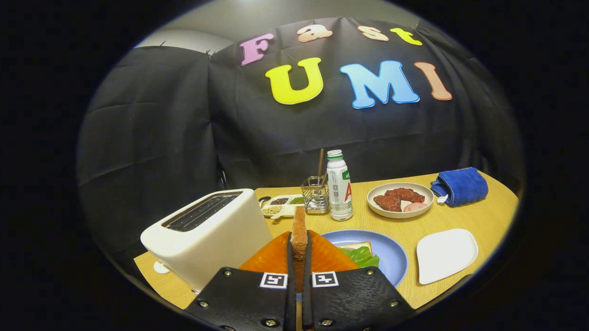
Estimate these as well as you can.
Depth reading at the point at (283,190), in inches?
Answer: 28.6 in
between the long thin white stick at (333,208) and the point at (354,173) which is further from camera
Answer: not visible
Locate a blue plate with one point.
Answer: (392,257)
Can you tell how far the point at (222,202) is from the camera, in inches?
Answer: 9.0 in
Is a white toaster in the frame? Reply YES or NO.
Answer: YES
